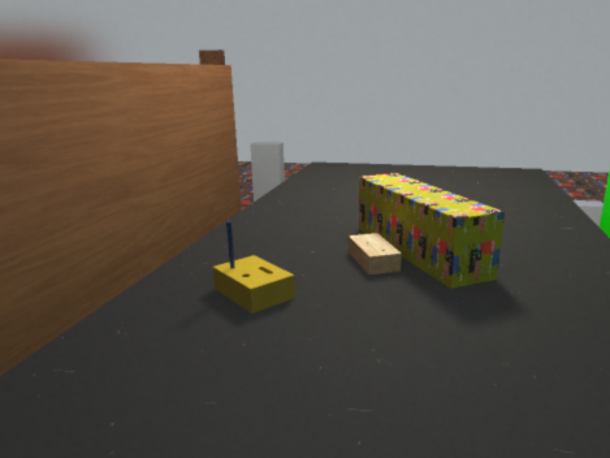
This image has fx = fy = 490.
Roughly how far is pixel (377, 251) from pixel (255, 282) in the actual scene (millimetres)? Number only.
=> 177
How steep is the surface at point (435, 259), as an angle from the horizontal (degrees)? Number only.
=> 90
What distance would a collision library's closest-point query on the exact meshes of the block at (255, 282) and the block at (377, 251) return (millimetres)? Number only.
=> 111
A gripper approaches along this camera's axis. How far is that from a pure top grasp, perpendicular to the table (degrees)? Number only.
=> 72
